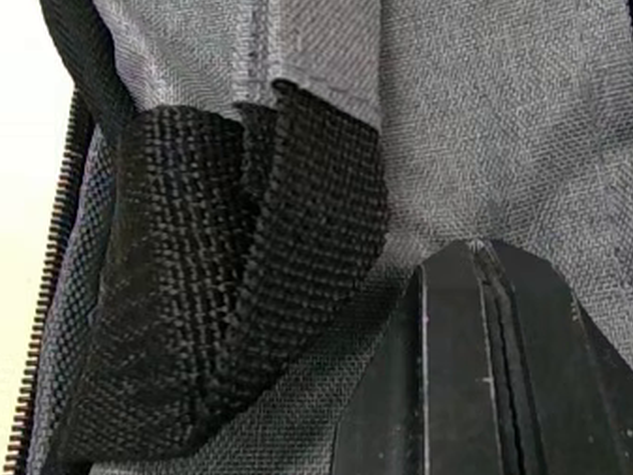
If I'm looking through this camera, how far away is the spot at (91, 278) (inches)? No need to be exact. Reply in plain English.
The spot at (91, 278) sits 4 inches from the camera.
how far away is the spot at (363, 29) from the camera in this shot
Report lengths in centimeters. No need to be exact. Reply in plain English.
In this image, the depth of the spot at (363, 29) is roughly 10 centimeters.
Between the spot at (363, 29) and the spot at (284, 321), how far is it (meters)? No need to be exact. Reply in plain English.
The 3D distance between the spot at (284, 321) and the spot at (363, 29) comes to 0.04 meters.
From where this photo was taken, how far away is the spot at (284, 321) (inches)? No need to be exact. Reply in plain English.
The spot at (284, 321) appears at a camera distance of 3 inches.
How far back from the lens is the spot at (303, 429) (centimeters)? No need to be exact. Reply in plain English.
The spot at (303, 429) is at a depth of 9 centimeters.
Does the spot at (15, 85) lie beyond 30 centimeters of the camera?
nope
